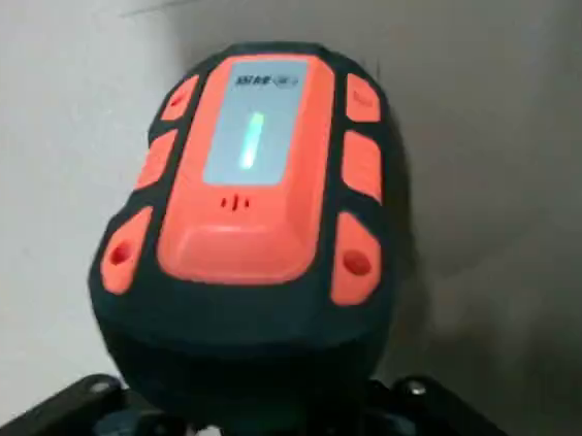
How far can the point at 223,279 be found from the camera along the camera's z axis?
76 mm

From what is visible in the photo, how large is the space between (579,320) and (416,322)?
0.069 metres

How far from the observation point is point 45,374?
23.7 cm

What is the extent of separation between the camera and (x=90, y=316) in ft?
0.684

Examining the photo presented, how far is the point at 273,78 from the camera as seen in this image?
0.110 metres

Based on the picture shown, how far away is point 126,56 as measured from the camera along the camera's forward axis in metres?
0.142

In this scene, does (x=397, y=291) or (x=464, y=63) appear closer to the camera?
(x=464, y=63)

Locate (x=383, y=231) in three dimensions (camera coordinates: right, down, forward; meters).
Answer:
(0.020, 0.003, 0.086)

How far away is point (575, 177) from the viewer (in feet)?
0.473

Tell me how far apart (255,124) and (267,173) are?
1.8 centimetres

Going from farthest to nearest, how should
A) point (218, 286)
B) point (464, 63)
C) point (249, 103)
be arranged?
point (464, 63), point (249, 103), point (218, 286)

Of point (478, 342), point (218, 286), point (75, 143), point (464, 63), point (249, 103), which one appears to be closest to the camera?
point (218, 286)

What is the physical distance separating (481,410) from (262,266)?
0.638ft

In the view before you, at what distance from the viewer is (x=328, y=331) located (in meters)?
0.070

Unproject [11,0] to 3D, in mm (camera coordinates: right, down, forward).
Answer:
(-97, -76, 137)

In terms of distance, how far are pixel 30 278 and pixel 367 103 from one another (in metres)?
0.187

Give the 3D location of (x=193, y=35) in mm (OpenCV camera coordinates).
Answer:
(-33, -63, 136)

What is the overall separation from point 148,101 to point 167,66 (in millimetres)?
16

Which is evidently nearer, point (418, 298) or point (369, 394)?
point (369, 394)

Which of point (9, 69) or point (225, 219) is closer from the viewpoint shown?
point (225, 219)

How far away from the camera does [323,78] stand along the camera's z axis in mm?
112

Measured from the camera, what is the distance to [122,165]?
163 millimetres

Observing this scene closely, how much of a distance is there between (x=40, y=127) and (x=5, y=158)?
2.5 centimetres
